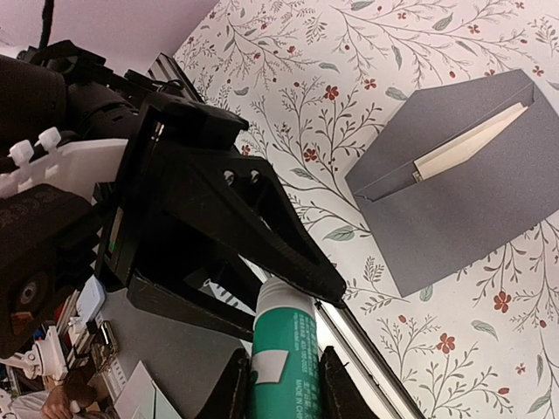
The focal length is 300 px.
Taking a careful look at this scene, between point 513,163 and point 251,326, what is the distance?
0.25m

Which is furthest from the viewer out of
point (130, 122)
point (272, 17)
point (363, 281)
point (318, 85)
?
point (272, 17)

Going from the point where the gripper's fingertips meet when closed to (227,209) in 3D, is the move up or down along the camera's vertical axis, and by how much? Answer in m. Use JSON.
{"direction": "up", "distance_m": 0.052}

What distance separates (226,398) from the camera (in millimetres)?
61

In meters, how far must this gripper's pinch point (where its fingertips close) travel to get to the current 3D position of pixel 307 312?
0.02

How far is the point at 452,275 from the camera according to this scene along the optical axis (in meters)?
0.23

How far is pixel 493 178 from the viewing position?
0.695ft

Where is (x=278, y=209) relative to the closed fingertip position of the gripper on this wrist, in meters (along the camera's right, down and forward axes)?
(-0.002, -0.052, 0.044)

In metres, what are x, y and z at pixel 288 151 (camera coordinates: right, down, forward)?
(0.009, -0.065, 0.338)

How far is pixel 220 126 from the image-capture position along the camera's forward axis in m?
0.13

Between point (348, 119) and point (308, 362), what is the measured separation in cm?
27.3

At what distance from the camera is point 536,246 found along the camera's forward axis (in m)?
0.19

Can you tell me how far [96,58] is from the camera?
176 millimetres

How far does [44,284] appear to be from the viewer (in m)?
0.07

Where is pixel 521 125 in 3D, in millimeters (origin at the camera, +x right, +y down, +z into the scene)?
(213, -73, 197)

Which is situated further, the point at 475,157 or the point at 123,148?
the point at 475,157

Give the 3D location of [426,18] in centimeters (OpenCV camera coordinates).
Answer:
(16.7, -21.6, 26.5)

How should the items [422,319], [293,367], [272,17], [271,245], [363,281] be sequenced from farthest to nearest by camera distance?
[272,17] → [363,281] → [422,319] → [271,245] → [293,367]

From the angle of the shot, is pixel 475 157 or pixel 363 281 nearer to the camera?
pixel 475 157

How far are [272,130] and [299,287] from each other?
275mm

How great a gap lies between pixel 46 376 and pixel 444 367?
1.00 meters

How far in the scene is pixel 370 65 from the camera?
0.30 meters

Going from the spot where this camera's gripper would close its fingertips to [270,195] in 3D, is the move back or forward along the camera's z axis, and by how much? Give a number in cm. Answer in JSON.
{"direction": "forward", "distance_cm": 4.7}

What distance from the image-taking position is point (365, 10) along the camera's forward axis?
30.7 cm

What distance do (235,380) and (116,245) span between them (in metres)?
0.08

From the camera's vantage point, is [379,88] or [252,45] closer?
[379,88]

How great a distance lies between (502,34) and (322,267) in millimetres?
318
